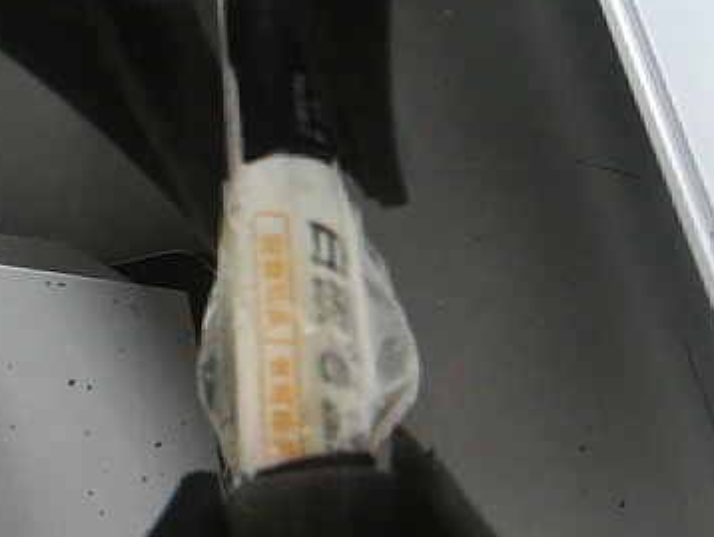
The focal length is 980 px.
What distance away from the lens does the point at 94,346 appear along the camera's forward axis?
75.8cm

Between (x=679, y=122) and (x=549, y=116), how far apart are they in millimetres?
767

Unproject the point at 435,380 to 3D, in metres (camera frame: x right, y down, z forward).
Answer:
(0.089, 0.127, 1.125)

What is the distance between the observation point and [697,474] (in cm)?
107.1

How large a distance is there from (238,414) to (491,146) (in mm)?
1112

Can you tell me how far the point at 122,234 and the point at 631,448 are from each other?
64.2cm

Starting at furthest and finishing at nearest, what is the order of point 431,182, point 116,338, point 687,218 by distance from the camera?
point 431,182
point 116,338
point 687,218

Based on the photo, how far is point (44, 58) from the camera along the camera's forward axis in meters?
0.12

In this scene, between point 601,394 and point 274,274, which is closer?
point 274,274

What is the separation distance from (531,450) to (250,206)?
1.01m

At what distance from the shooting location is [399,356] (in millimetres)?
126

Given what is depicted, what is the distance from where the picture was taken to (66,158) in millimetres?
1230

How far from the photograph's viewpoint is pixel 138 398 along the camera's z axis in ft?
2.62

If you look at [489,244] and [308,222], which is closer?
[308,222]

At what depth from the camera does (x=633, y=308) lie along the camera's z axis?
1.13 metres

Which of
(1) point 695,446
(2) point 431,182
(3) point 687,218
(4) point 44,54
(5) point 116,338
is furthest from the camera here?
(2) point 431,182

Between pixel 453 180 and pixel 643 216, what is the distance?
22.0 cm

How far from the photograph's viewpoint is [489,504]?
108.2cm

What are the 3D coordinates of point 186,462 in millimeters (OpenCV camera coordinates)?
(-148, 168, 847)

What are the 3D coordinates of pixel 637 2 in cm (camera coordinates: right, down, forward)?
(12.8, -12.2, 46.2)

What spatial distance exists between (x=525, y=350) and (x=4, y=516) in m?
0.67

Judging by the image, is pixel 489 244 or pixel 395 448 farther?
pixel 489 244

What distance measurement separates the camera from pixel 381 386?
0.12 m
